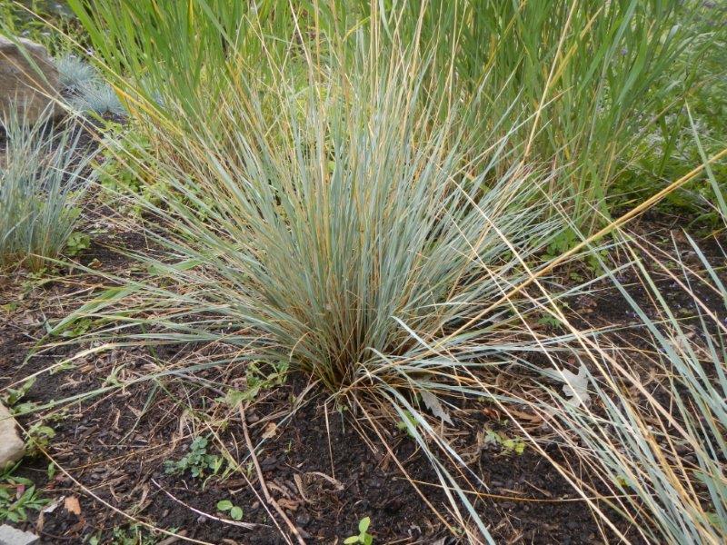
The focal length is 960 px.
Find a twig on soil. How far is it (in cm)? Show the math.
Pixel: (207, 514)
Opposite edges: (152, 482), (263, 525)
Apparent size = sqrt((263 - 152)^2 + (525 - 482)^2) = 119 px
Actual size ≈ 14.1 cm
Distance from the camera = focal length * actual size / apparent size = 960 * 14.1 / 119 = 113.7 cm
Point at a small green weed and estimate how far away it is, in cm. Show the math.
Pixel: (196, 460)
Opposite edges: (164, 468), (220, 456)
Apparent size = sqrt((220 - 164)^2 + (468 - 456)^2) = 57 px
Actual size ≈ 7.1 cm
Distance from the camera = focal length * actual size / apparent size = 960 * 7.1 / 57 = 119.6 cm
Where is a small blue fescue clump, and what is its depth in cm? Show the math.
Pixel: (86, 87)
Opposite edges: (56, 60), (123, 114)
Apparent size = sqrt((123 - 56)^2 + (114 - 60)^2) = 86 px
Actual size ≈ 24.4 cm
Distance from the camera = focal length * actual size / apparent size = 960 * 24.4 / 86 = 272.4 cm
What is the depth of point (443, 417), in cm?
123.9
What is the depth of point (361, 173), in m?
1.216
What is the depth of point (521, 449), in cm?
121.0
